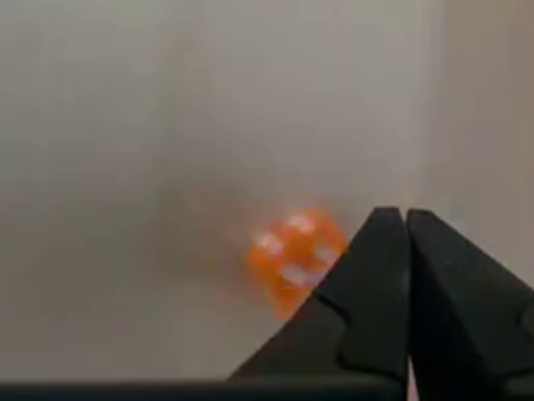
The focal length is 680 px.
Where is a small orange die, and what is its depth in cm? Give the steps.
Position in the image: (287, 254)
Endpoints: (262, 287), (331, 218)
Size in pixels = sqrt((331 - 262)^2 + (287 - 218)^2) = 98 px
Real size ≈ 1.6 cm
Depth = focal length * real size / size in pixels = 680 * 1.6 / 98 = 11.1 cm
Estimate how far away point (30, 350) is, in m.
0.101
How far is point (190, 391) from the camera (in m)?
0.036
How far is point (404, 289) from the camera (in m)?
0.077
